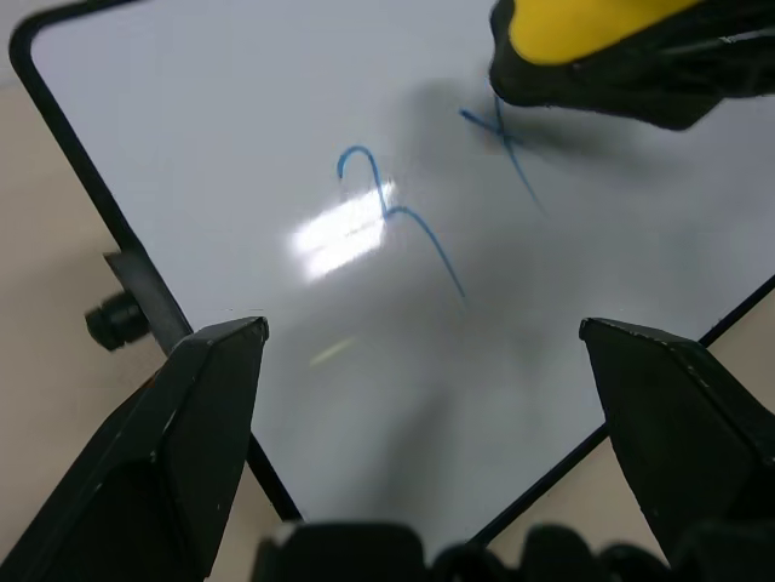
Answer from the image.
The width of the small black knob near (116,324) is 1.4 cm.
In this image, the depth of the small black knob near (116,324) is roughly 12.5 cm.
